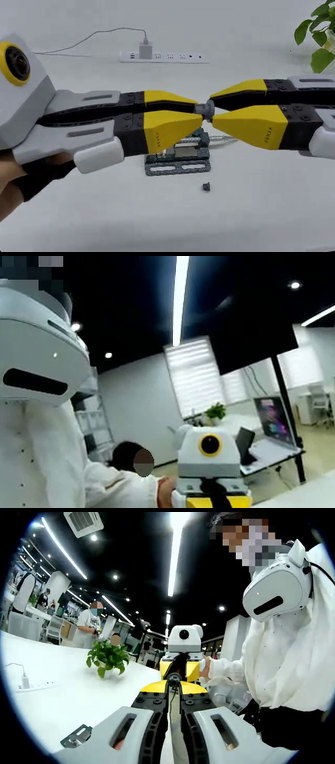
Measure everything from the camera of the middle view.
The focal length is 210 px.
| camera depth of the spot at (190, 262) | 8 feet |
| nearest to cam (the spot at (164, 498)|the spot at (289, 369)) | The spot at (164, 498) |
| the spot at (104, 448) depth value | 9 feet |
